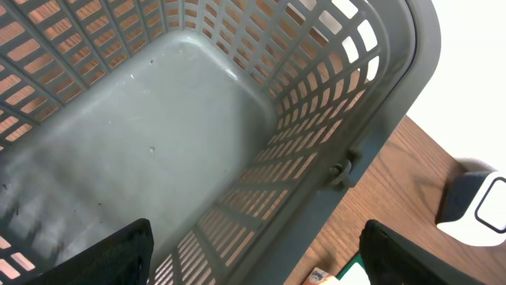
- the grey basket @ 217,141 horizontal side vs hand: Left
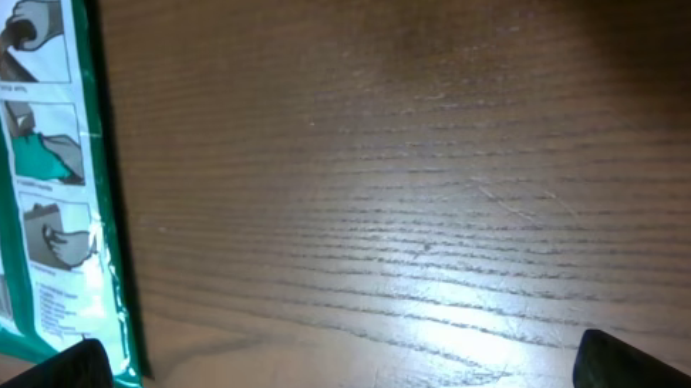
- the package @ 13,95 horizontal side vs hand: Left
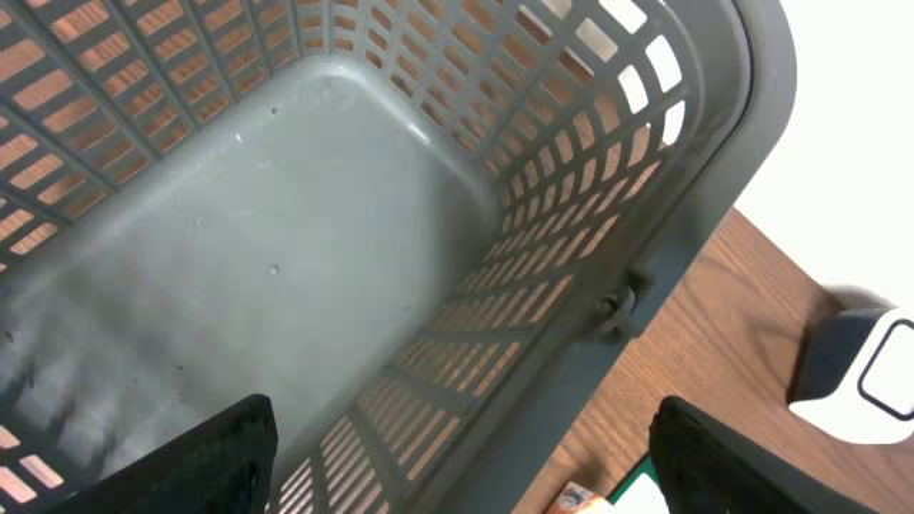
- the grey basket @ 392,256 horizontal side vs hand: Left
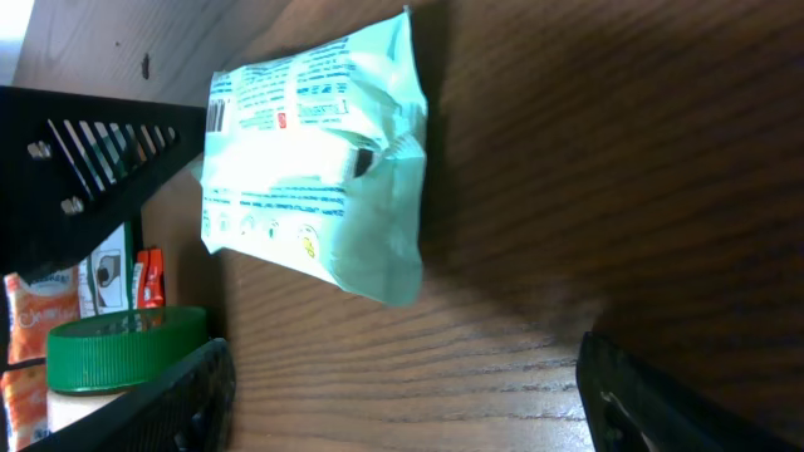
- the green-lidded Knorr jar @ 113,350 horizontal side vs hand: Left
